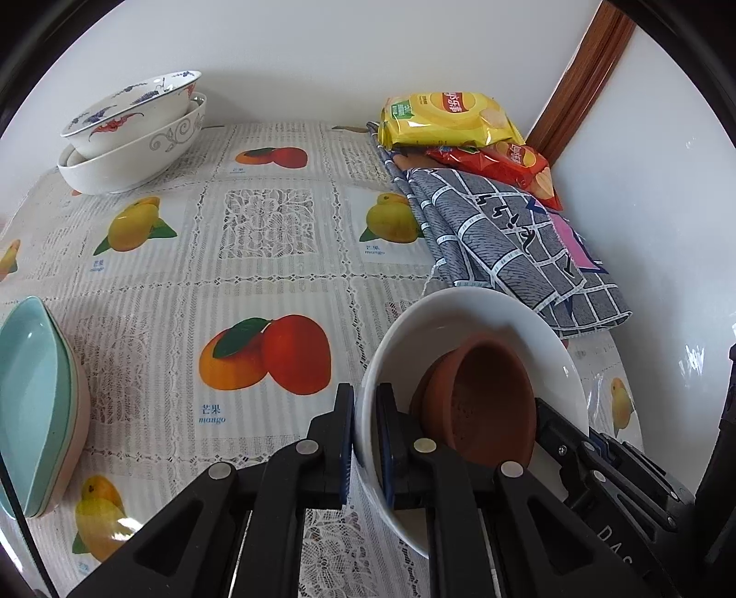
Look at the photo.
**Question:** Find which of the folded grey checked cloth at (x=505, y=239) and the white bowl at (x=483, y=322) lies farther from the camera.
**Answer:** The folded grey checked cloth

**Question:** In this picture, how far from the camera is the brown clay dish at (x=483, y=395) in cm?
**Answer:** Approximately 12.6 cm

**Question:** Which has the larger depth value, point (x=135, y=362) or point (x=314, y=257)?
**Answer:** Point (x=314, y=257)

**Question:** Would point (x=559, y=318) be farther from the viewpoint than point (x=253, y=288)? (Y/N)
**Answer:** Y

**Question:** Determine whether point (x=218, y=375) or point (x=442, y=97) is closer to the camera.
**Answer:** Point (x=218, y=375)

